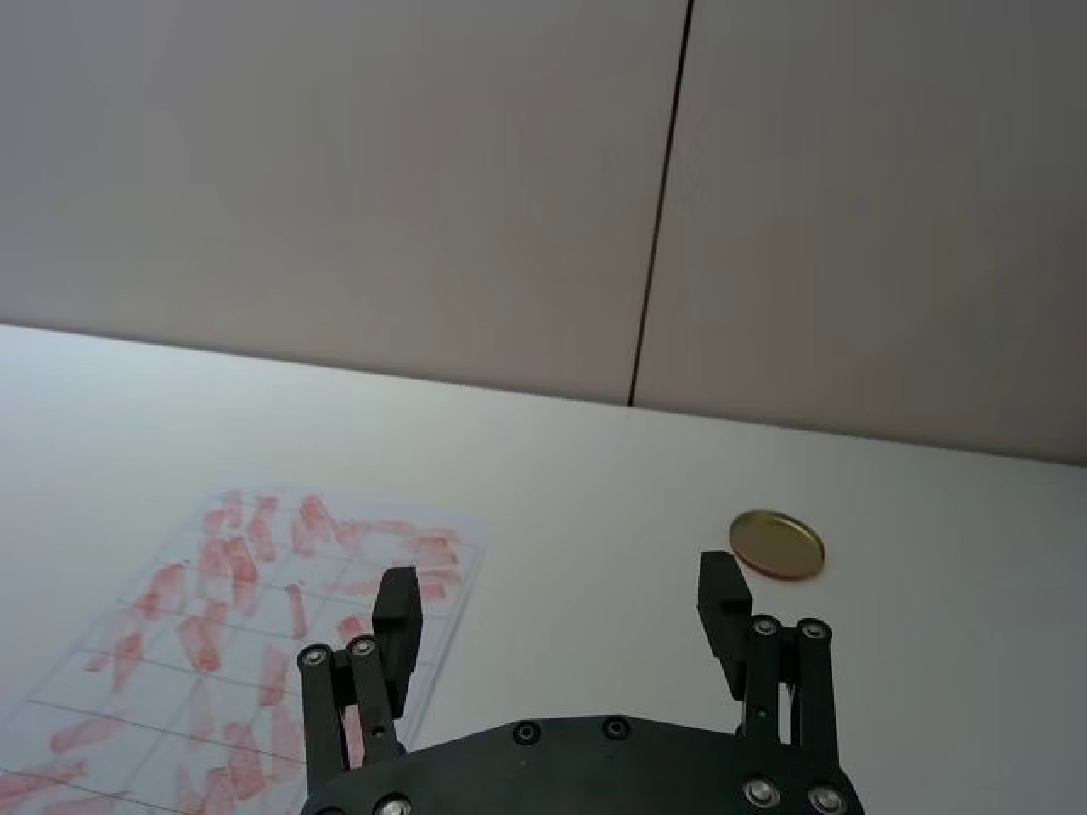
what depth is the white gridded sheet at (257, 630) at
Measure in mm. Return JSON.
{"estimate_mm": 385}
distance camera the flat round golden disc
Measure in mm. Return JSON.
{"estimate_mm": 459}
Is the flat round golden disc's width under 50 millimetres? Return JSON.
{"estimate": false}
Could you work out the distance between the flat round golden disc at (777, 540) and the white gridded sheet? Measure in mm. Return JSON.
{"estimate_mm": 337}
